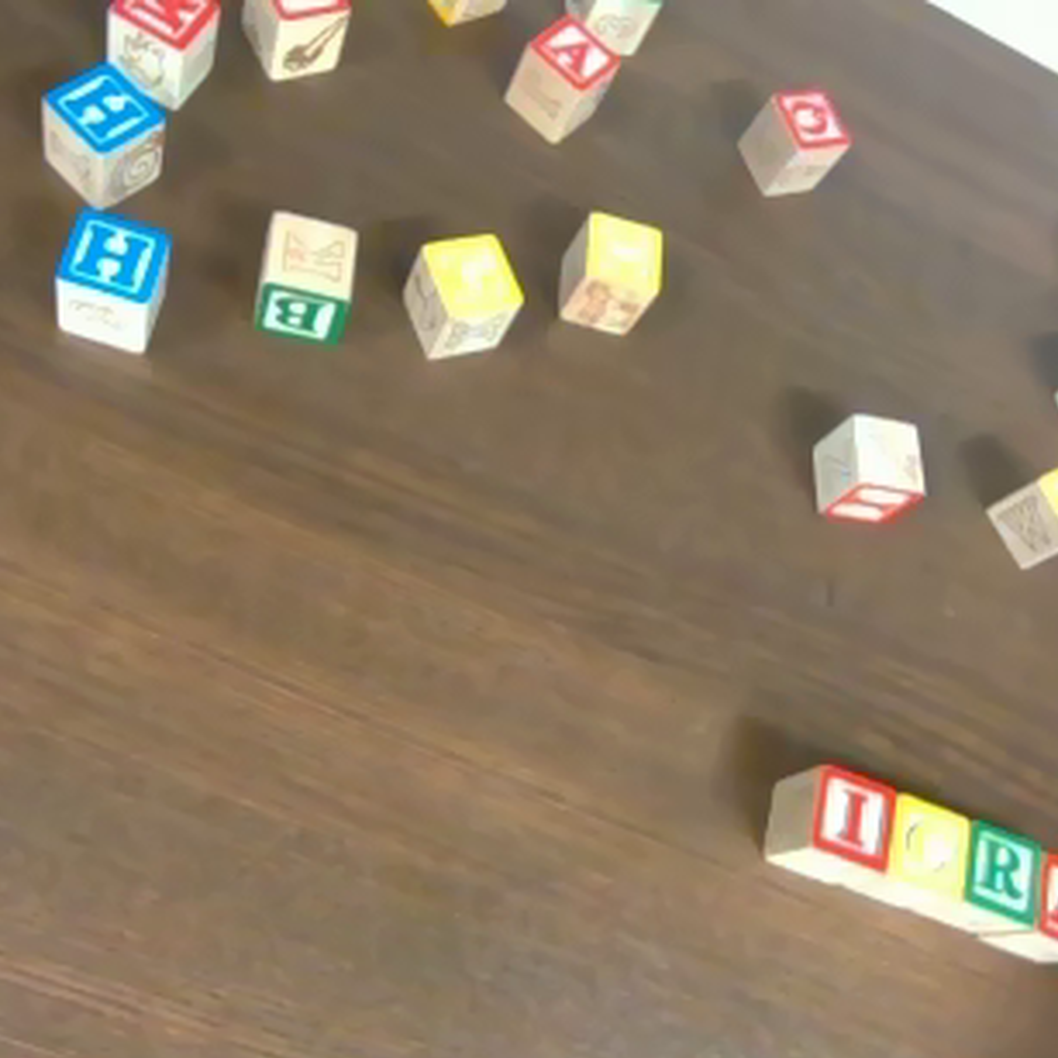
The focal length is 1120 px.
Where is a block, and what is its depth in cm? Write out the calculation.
Location: (98, 115)
Edges: (62, 176), (143, 96)
Span in pixels = √((143 − 62)² + (176 − 96)²) = 114 px
Physical span ≈ 4.0 cm
Distance = focal length × physical span ÷ span in pixels = 1120 × 4.0 ÷ 114 = 39.3 cm
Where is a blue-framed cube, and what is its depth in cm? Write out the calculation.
Location: (115, 270)
Edges: (93, 340), (129, 221)
Span in pixels = √((129 − 93)² + (340 − 221)²) = 124 px
Physical span ≈ 4.1 cm
Distance = focal length × physical span ÷ span in pixels = 1120 × 4.1 ÷ 124 = 37.0 cm
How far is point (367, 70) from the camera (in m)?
0.459
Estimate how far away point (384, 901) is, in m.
0.353
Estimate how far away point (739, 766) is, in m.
0.404
